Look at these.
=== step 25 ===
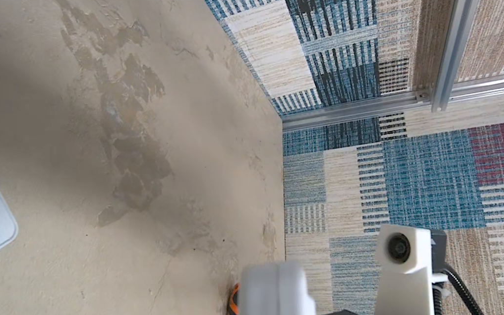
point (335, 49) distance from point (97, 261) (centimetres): 57.4
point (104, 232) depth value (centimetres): 28.4
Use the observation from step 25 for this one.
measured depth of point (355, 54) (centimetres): 68.4
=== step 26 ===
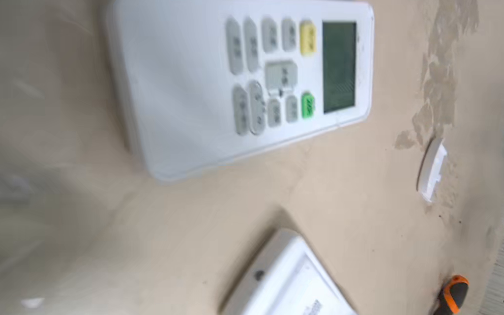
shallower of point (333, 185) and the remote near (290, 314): remote near (290, 314)
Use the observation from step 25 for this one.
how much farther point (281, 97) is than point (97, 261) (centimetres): 54.4
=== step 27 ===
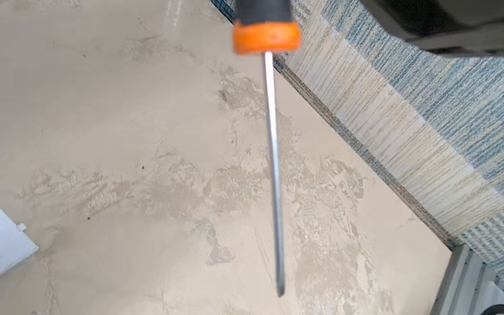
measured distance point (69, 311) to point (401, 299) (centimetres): 38.3
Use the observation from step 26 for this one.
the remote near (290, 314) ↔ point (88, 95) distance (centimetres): 12.9
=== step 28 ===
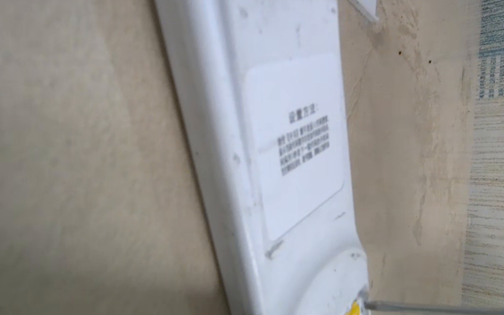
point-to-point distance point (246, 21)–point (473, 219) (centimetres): 59.5
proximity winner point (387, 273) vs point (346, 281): point (346, 281)
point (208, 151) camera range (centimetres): 7.6
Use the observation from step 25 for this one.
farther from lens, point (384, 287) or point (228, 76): point (228, 76)
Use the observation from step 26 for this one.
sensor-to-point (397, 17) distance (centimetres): 22.0
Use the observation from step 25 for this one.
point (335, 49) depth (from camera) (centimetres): 67.8
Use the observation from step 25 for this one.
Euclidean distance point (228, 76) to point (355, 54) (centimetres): 28.4
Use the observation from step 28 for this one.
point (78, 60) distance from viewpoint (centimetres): 6.4
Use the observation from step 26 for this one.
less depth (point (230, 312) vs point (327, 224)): point (230, 312)
